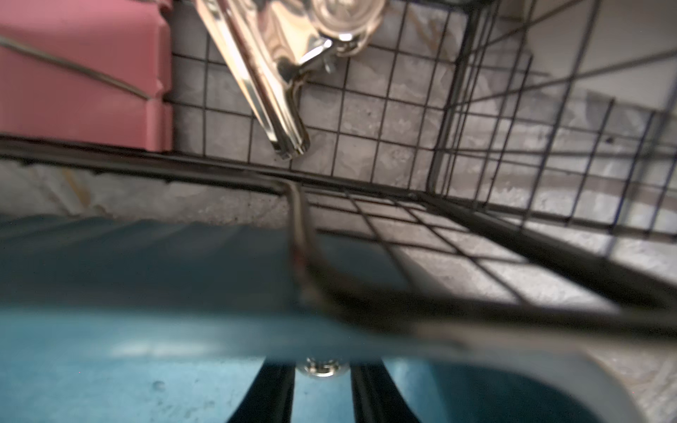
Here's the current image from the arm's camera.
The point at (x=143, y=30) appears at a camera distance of 63 mm.
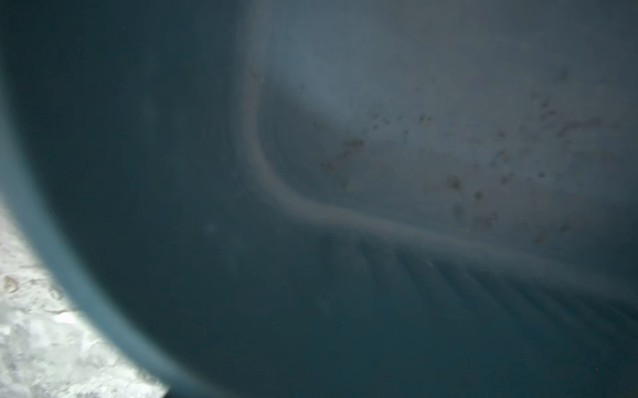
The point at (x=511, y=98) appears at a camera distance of 80 mm.
